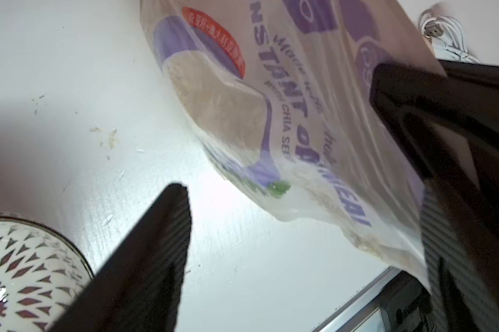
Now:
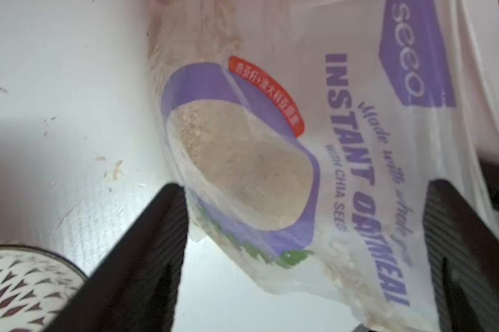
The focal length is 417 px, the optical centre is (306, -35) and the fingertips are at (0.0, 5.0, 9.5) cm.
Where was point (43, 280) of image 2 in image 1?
[41, 244]
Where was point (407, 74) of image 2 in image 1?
[300, 0]
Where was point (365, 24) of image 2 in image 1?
out of view
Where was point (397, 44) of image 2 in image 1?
out of view
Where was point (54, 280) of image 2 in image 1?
[50, 245]
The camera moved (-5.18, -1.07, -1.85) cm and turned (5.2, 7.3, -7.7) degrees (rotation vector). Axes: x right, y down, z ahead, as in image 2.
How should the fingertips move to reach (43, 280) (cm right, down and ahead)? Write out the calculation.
Match in image 1: (41, 244)
Lens distortion: small
With the camera's turn undone = (41, 244) rotated by (-5.2, -7.3, 7.7) degrees = (-110, 287)
Parallax in x = -110 - 43 = -153 px
Pixels from centre = -110 - 306 = -416 px
Depth = (focal length * move right - pixels from centre * move ahead) / parallax = (417 * (-5.18) - (-416) * (-1.85)) / (-153) = (-2160.06 - 769.6) / (-153) = -2929.66 / (-153) = 19.1 cm
Right of the camera ~ -12.0 cm
Down from the camera ~ 13.5 cm
From the fingertips = (right, down, depth) - fingertips = (-12.0, 13.5, 19.1) - (0.0, 5.0, 9.5) = (-12.0, 8.5, 9.6) cm
Between the fingers? no
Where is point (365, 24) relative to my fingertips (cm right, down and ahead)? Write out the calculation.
Match in image 1: out of view, so can't triangulate
Depth by eye ~ 12.6 cm
Right of the camera = (x - centre x) * depth / focal length = (365 - 306) * 12.6 / 417 = 1.8 cm
Down from the camera = (y - centre y) * depth / focal length = (24 - (-35)) * 12.6 / 417 = 1.8 cm
From the fingertips = (right, down, depth) - fingertips = (1.8, 1.8, 12.6) - (0.0, 5.0, 9.5) = (1.8, -3.2, 3.1) cm
Between the fingers? no
